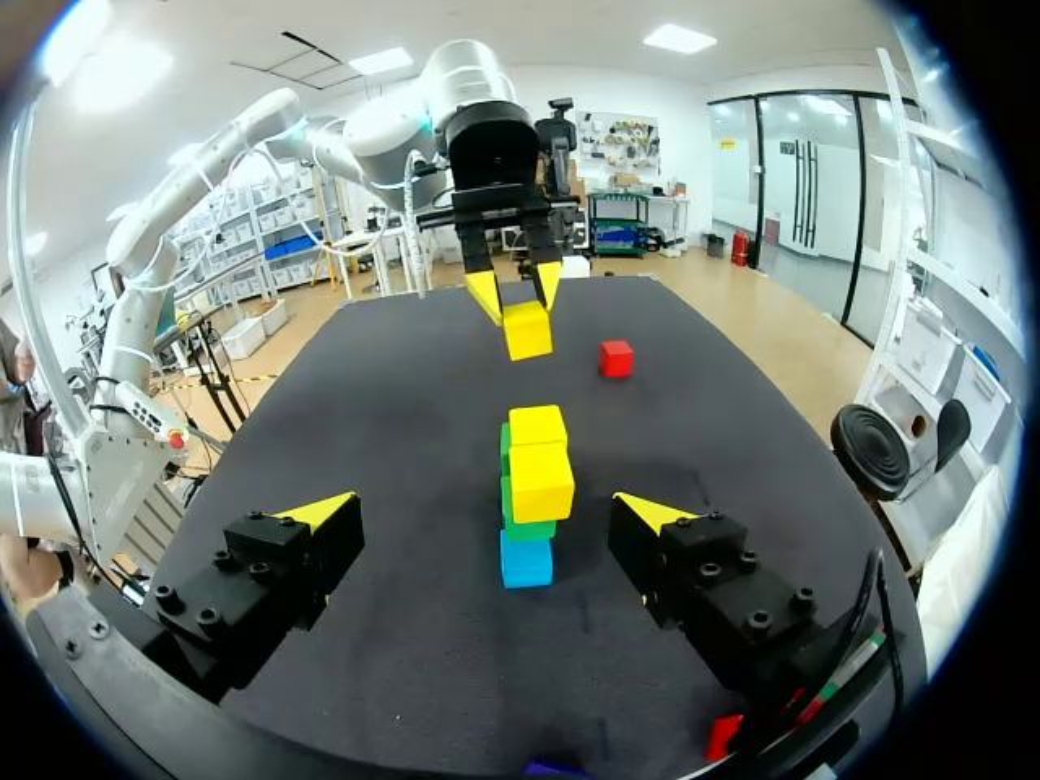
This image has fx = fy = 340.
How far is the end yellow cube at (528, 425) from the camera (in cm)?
19.2
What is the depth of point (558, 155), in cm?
202.5
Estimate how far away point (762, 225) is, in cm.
304.1
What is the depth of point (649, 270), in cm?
323.1
